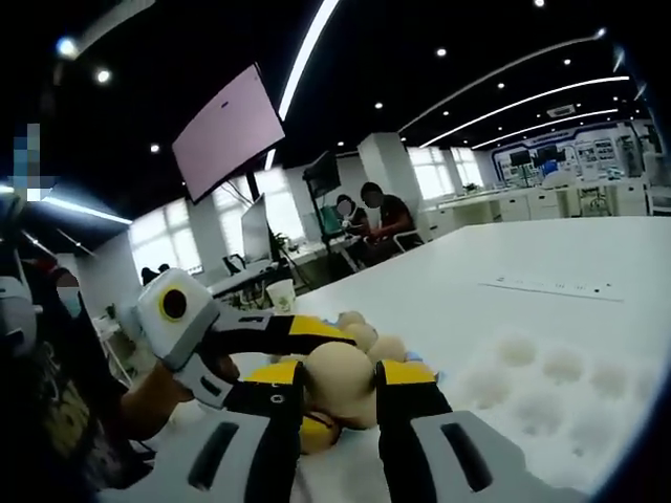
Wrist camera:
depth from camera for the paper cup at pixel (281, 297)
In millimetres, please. Approx. 525 mm
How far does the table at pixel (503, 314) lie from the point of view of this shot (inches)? Approx. 9.5 in
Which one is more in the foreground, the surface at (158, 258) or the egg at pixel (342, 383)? The egg at pixel (342, 383)
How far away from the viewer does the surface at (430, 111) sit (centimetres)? Approx. 337.2 cm
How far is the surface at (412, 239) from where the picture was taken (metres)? Approx. 2.130 m
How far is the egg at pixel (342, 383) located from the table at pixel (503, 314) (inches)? Approx. 10.8 in
